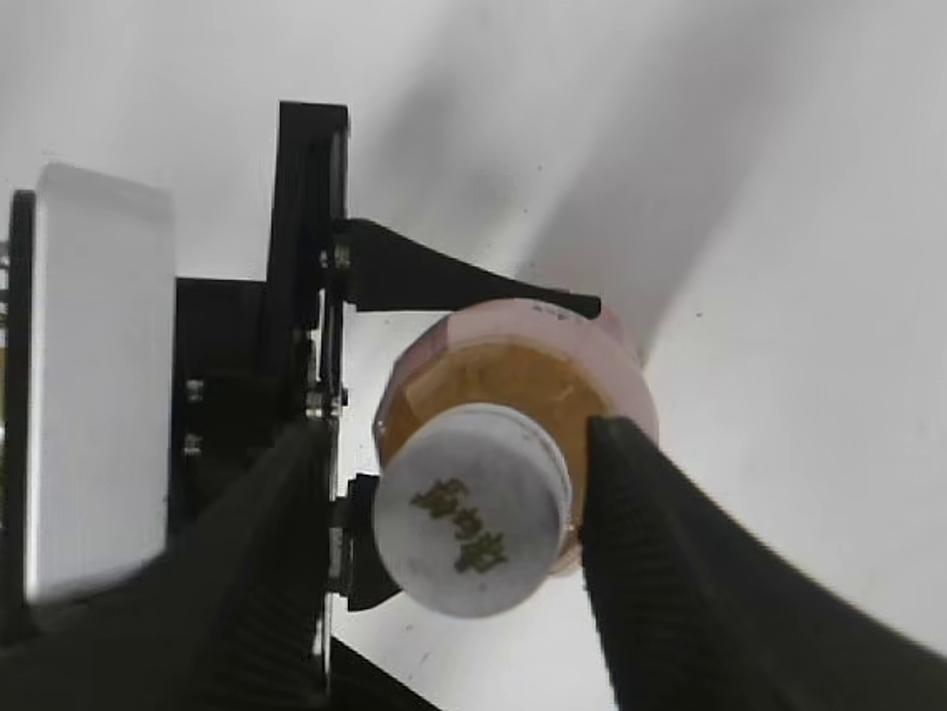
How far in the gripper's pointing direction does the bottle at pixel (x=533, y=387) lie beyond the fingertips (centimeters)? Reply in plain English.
4.4 cm.
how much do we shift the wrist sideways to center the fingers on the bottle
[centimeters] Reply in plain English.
About 1.6 cm right, I think.
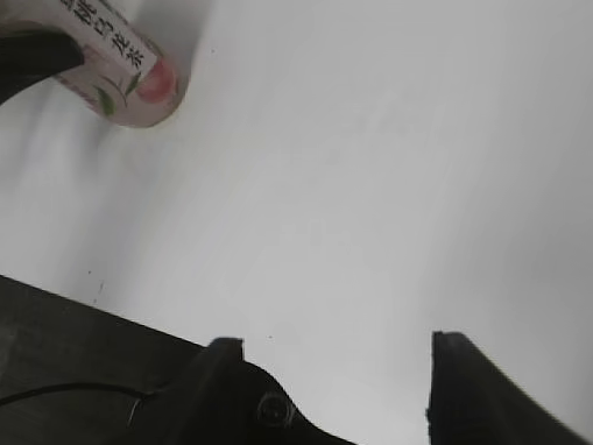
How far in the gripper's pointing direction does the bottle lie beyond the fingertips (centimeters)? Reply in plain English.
27.4 cm.
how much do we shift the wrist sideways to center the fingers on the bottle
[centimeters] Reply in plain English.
About 13.2 cm left, I think.
